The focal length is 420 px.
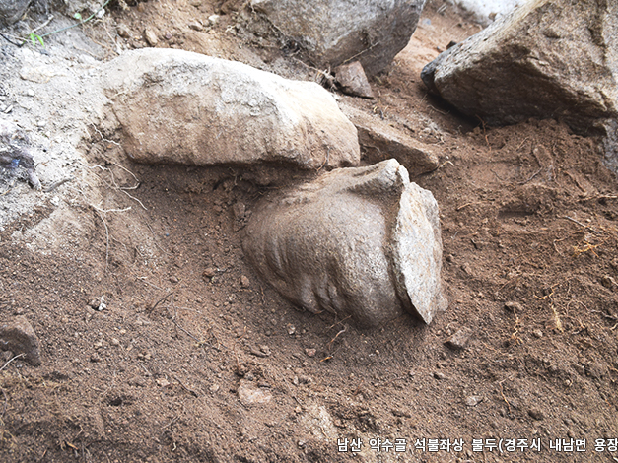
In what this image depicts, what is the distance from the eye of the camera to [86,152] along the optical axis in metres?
1.81

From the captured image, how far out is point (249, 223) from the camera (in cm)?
216

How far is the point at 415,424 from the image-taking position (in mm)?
1673

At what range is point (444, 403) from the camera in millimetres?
1784

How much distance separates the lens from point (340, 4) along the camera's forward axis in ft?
9.38

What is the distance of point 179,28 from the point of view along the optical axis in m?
2.71

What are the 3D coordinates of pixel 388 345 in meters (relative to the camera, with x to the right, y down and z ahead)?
(0.37, 0.53, 1.95)

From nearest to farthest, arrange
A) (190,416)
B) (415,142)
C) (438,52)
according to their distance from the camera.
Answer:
(190,416)
(415,142)
(438,52)

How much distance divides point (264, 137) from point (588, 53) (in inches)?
81.3

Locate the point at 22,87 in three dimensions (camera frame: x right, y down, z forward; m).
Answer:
(-1.26, -0.64, 1.78)

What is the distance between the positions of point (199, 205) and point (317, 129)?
0.73m

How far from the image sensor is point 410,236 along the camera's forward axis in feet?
6.22

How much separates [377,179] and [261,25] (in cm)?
168

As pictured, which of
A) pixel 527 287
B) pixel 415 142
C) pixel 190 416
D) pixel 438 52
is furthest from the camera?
pixel 438 52

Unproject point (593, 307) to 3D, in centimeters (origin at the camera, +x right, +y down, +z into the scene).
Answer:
(135, 36, 204)

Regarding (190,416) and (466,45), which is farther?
(466,45)

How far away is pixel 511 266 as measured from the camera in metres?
2.33

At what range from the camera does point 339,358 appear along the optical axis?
6.23 ft

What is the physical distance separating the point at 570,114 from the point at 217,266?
242cm

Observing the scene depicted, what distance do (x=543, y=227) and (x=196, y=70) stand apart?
6.85ft

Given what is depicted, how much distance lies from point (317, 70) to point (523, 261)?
73.9 inches

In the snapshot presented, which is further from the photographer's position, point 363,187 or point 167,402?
point 363,187

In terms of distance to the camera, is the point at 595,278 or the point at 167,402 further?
the point at 595,278
